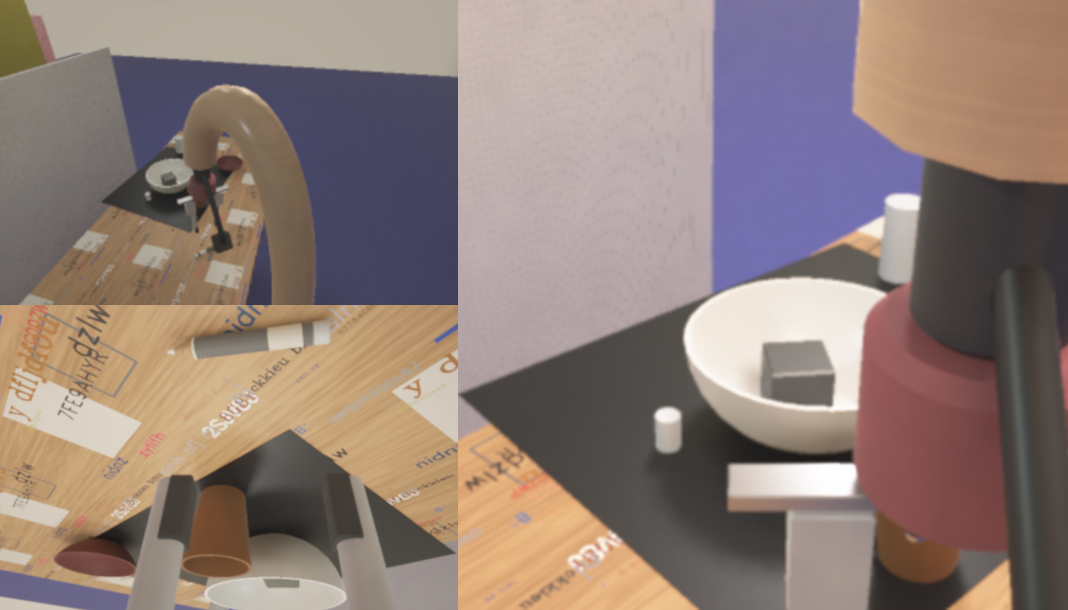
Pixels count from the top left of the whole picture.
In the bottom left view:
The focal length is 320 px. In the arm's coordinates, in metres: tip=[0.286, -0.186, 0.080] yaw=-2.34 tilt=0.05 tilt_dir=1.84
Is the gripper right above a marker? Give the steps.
Marker: pixel (256, 340)
Spot straight below the gripper: (262, 319)
Error right in the picture ≈ -0.004 m
Error up in the picture ≈ -0.006 m
Picture right, in the arm's axes = (cos(yaw), sin(yaw)) = (cos(-2.34), sin(-2.34)) = (-0.696, -0.718)
Picture up, in the arm's axes = (-sin(yaw), cos(yaw)) = (0.718, -0.696)
Move = error right · picture right + error up · picture up = -0.004 · (-0.696, -0.718) + (-0.006) · (0.718, -0.696) = (-0.002, 0.007) m
Goal = tip + move = (0.286, -0.186) + (-0.002, 0.007) = (0.284, -0.179) m
Distance to move = √((-0.002)² + 0.007²) = 0.007 m
Lined up (within 0.02 m)? 0.007 < 0.02, so yes
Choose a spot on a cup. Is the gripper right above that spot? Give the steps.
Cup: pixel (219, 535)
Spot straight below the gripper: (262, 319)
Error right in the picture ≈ -0.038 m
Error up in the picture ≈ -0.189 m
Picture right, in the arm's axes = (cos(yaw), sin(yaw)) = (cos(-2.34), sin(-2.34)) = (-0.696, -0.718)
Picture up, in the arm's axes = (-sin(yaw), cos(yaw)) = (0.718, -0.696)
Move = error right · picture right + error up · picture up = -0.038 · (-0.696, -0.718) + (-0.189) · (0.718, -0.696) = (-0.109, 0.159) m
Goal = tip + move = (0.286, -0.186) + (-0.109, 0.159) = (0.177, -0.027) m
Distance to move = √((-0.109)² + 0.159²) = 0.193 m
Lined up (within 0.02 m)? 0.193 ≥ 0.02, so no
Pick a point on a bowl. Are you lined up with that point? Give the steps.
Bowl: pixel (281, 564)
Spot straight below the gripper: (262, 319)
Error right in the picture ≈ 0.023 m
Error up in the picture ≈ -0.274 m
Picture right, in the arm's axes = (cos(yaw), sin(yaw)) = (cos(-2.34), sin(-2.34)) = (-0.696, -0.718)
Picture up, in the arm's axes = (-sin(yaw), cos(yaw)) = (0.718, -0.696)
Move = error right · picture right + error up · picture up = 0.023 · (-0.696, -0.718) + (-0.274) · (0.718, -0.696) = (-0.213, 0.174) m
Goal = tip + move = (0.286, -0.186) + (-0.213, 0.174) = (0.073, -0.012) m
Distance to move = √((-0.213)² + 0.174²) = 0.275 m
Lined up (within 0.02 m)? 0.275 ≥ 0.02, so no
